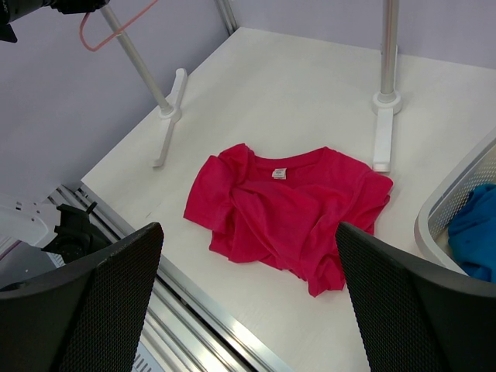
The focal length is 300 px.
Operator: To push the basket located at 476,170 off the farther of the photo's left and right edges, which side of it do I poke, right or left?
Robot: Right
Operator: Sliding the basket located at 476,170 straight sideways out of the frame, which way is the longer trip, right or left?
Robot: Left
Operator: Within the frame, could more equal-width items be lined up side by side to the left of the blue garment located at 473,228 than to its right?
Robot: Yes
